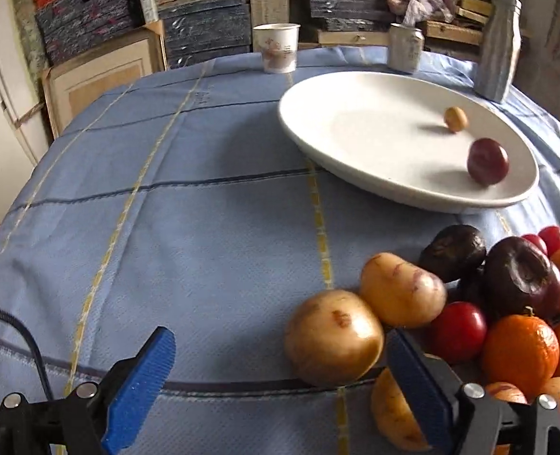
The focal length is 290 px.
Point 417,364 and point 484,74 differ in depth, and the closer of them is point 417,364.
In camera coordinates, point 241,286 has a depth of 16.8 cm.
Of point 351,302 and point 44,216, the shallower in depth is point 351,302.
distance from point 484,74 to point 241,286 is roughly 52.8 cm
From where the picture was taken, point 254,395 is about 12.4 cm away.
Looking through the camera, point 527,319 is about 9.7 cm away.
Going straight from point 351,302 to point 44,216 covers 29.6 cm.
